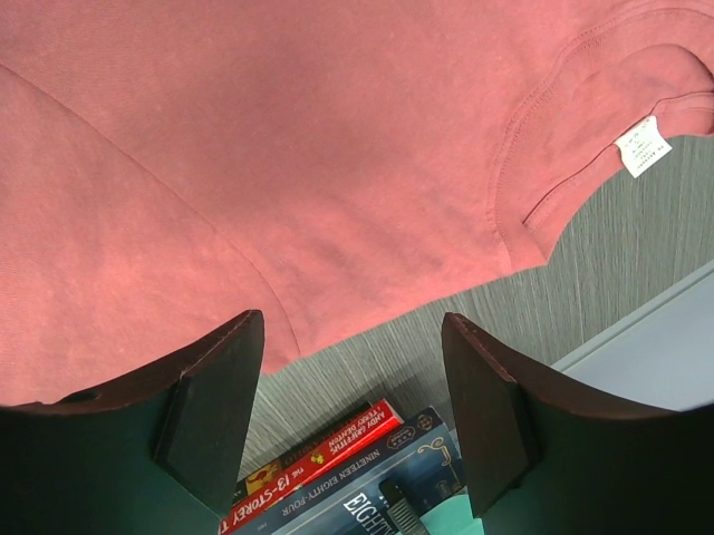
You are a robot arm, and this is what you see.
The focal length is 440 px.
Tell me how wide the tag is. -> 1.0 inches
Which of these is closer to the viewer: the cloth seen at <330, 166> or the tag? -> the cloth
